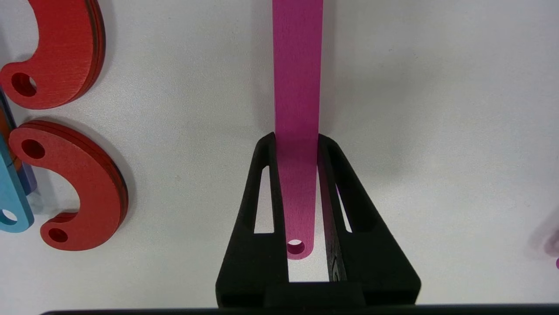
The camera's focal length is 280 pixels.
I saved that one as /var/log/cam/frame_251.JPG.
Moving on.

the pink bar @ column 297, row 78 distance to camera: 10.2 centimeters
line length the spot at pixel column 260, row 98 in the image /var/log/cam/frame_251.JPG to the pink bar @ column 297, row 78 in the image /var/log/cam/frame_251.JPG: 2.4 centimeters
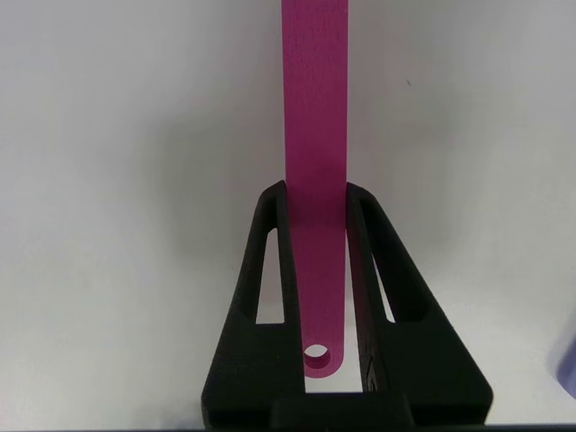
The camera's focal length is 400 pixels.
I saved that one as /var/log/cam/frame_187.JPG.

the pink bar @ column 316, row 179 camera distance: 11.5 centimeters
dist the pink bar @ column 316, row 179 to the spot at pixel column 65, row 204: 9.6 centimeters
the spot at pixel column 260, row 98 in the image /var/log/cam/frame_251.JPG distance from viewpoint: 12.1 centimeters
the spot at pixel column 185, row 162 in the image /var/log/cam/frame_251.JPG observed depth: 13.5 centimeters
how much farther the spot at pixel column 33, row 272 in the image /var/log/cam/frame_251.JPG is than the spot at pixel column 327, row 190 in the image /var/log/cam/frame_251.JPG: 7.4 centimeters
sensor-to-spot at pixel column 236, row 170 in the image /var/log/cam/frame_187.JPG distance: 14.4 centimeters
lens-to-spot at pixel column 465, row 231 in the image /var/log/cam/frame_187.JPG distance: 15.0 centimeters
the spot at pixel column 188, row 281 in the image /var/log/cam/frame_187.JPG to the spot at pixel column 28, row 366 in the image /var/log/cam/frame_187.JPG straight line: 7.8 centimeters
